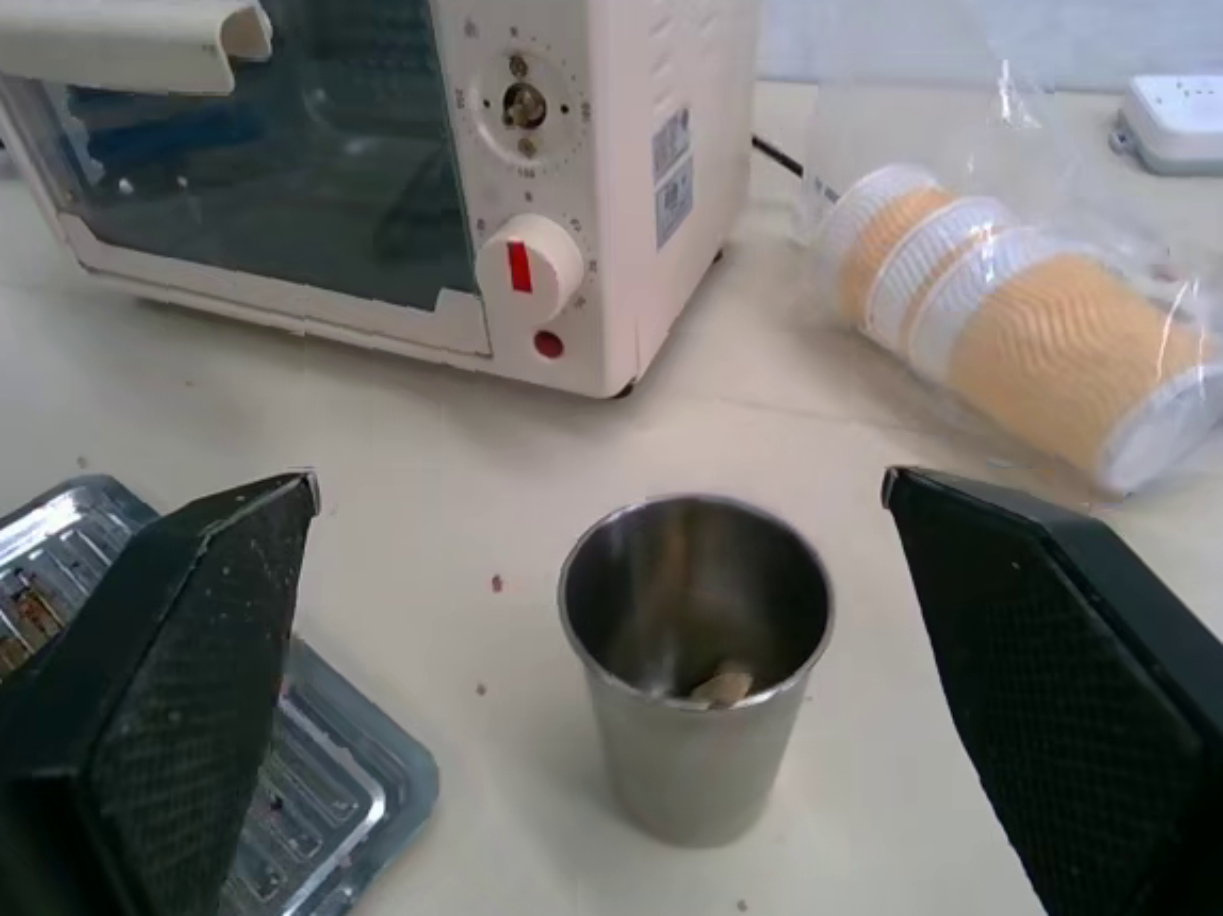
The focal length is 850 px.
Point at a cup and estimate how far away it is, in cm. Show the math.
Pixel: (689, 593)
Endpoints: (663, 499), (760, 814)
Span in the image = √((760 - 663)² + (814 - 499)²) = 330 px
Physical span ≈ 8.8 cm
Depth = focal length × physical span / span in the image = 850 × 8.8 / 330 = 22.7 cm
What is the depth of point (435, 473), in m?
0.35
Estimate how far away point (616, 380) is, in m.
0.34
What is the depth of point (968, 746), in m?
0.08
